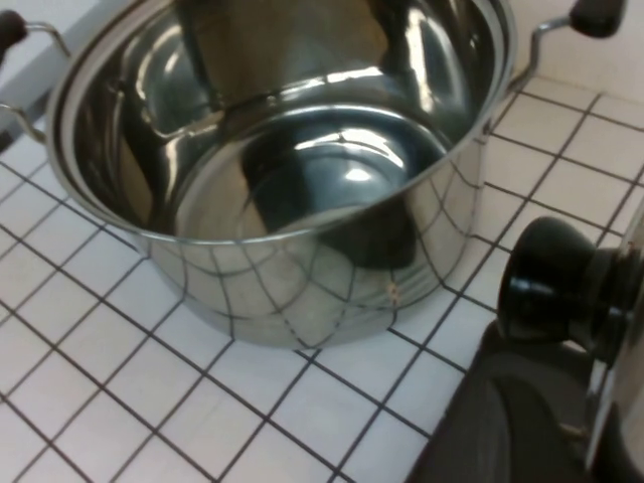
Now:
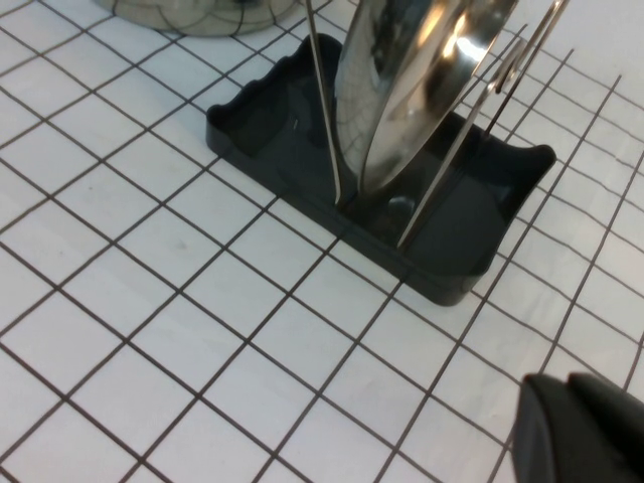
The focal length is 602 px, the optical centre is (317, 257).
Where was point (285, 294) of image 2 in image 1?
out of view
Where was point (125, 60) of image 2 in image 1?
[254, 413]
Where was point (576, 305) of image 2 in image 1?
out of view
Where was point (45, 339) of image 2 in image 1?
out of view
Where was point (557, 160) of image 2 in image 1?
out of view
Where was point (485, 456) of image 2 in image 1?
out of view
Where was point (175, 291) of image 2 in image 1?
out of view
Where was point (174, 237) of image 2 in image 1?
out of view
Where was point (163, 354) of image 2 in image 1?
out of view
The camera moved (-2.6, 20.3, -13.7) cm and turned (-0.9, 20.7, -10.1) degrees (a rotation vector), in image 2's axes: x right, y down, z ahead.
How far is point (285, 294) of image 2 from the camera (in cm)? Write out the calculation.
Same point in image 1: out of view, so can't triangulate
Depth by eye: about 35.4 cm
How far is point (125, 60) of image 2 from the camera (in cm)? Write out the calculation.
Same point in image 1: (254, 413)
Lens distortion: small
With the camera's turn undone = (254, 413) rotated by (0.9, -20.7, 10.1) degrees = (-14, 385)
Shift in y = 385 - 60 = 325 px
Pixels from centre = 385 - 257 = 128 px
Depth = (focal length * move down - pixels from centre * move ahead) / shift = (602 * 20.3 - 128 * (-13.7)) / 325 = (12220.6 - (-1753.6)) / 325 = 13974.2 / 325 = 43.0 cm
